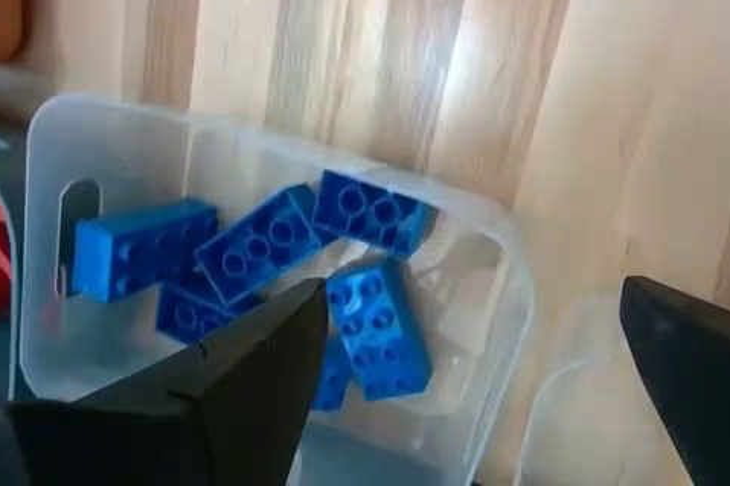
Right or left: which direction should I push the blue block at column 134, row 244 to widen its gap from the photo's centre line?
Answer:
Left
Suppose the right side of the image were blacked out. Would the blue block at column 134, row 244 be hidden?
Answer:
No
